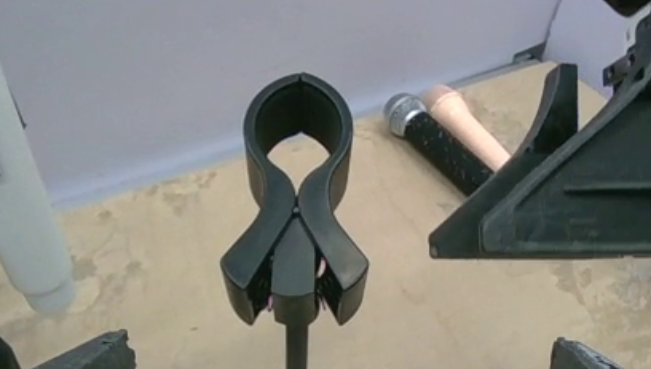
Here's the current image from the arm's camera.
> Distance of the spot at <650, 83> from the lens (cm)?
Measured from the camera, the spot at <650, 83> is 23.4 cm away.
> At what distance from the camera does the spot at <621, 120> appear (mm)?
Looking through the camera, the spot at <621, 120> is about 240 mm away.
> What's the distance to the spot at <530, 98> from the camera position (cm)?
The spot at <530, 98> is at a depth of 91.5 cm.
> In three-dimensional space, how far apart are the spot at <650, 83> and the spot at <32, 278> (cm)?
Measured point to point, the spot at <650, 83> and the spot at <32, 278> are 29.8 cm apart.
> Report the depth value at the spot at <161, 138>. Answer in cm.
The distance between the lens and the spot at <161, 138> is 76.8 cm.
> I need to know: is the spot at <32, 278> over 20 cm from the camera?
yes
